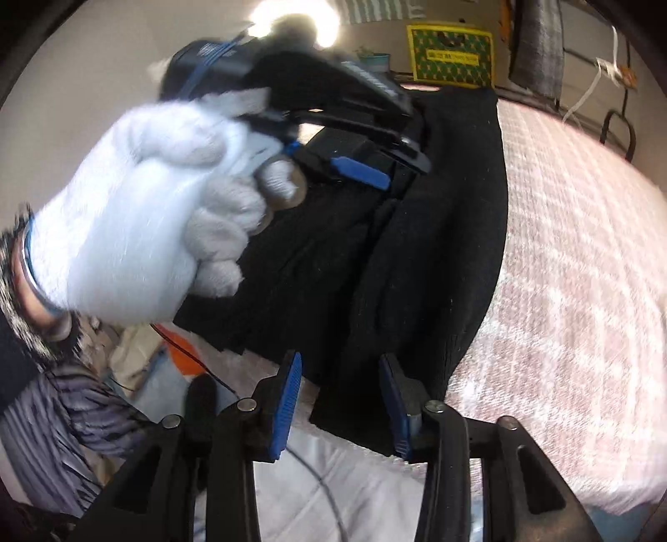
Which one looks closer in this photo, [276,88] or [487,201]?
[276,88]

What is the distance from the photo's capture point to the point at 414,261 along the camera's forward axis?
16.0 cm

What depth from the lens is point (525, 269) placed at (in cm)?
15.1

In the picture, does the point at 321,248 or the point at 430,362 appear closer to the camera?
the point at 430,362

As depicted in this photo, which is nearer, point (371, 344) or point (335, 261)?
point (371, 344)

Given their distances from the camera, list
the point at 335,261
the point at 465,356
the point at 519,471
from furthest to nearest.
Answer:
1. the point at 335,261
2. the point at 465,356
3. the point at 519,471

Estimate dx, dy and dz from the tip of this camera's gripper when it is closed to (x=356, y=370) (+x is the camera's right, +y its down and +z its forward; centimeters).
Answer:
(1.0, 0.8, 0.6)

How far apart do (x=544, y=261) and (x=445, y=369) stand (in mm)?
125

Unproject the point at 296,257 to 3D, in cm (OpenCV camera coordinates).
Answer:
(-2.7, -2.2, 17.7)

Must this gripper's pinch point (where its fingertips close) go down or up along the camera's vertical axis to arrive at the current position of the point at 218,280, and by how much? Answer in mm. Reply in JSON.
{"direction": "up", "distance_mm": 41}

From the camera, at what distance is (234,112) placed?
0.326 feet

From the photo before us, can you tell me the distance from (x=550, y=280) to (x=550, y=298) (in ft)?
0.05

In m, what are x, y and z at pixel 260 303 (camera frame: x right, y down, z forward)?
(-0.051, 0.010, 0.170)

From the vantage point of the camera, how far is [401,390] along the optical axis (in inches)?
3.41

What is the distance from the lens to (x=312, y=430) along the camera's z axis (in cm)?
13.6

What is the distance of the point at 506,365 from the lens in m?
0.12

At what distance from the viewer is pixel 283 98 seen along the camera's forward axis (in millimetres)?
105

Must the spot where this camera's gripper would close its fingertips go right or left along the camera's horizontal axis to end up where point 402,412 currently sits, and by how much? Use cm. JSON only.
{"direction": "right", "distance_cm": 2.1}

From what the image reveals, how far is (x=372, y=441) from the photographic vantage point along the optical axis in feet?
0.39

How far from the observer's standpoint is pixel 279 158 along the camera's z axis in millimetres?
143

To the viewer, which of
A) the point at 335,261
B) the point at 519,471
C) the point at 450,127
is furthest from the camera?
the point at 450,127

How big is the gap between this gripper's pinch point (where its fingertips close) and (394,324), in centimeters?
3.8

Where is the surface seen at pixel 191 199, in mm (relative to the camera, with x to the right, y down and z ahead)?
(-67, -42, 100)

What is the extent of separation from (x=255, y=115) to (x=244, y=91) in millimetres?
17

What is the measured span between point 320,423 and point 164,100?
0.19 metres

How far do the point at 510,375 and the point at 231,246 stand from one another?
16.8 centimetres

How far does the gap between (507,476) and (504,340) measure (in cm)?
10.6
